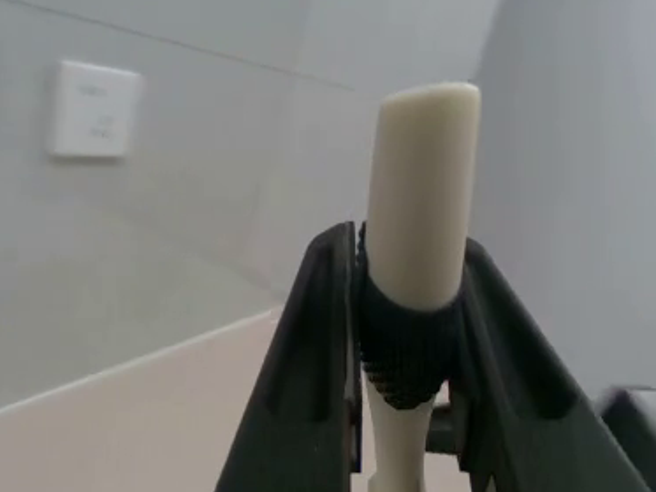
From the lens, pixel x=71, y=392 is about 59.1 cm away.
From the lens, pixel x=194, y=0 is about 56.5 cm away.
From the lens, pixel x=217, y=39 is about 61.0 cm away.
